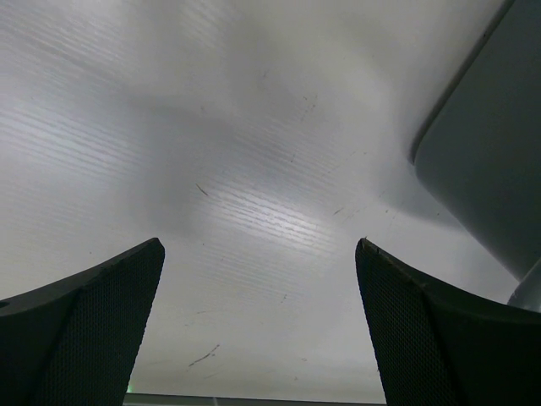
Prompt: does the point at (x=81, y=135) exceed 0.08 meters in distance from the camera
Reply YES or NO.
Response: YES

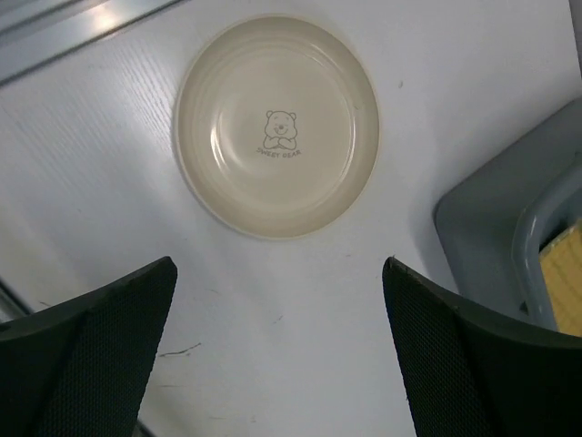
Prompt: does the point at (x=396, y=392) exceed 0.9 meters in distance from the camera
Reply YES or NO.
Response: NO

